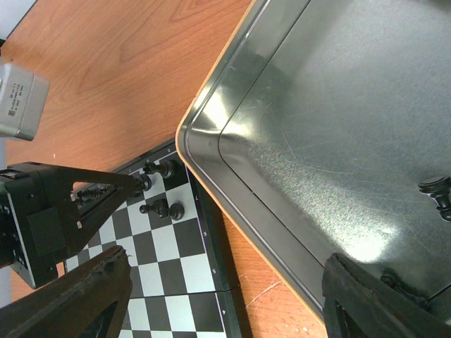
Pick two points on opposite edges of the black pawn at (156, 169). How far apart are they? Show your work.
Real size ~ 2.8 cm
Endpoints: (144, 169), (175, 169)
Size in pixels = 175 - 144 = 31 px
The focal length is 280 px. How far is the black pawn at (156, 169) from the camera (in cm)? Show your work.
Distance from the camera = focal length * real size / size in pixels = 280 * 2.8 / 31 = 25.3 cm
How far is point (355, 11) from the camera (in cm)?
18.2
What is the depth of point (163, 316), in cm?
26.4
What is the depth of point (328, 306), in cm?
8.9
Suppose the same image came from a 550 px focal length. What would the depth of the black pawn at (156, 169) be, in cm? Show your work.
Distance from the camera = focal length * real size / size in pixels = 550 * 2.8 / 31 = 49.7 cm
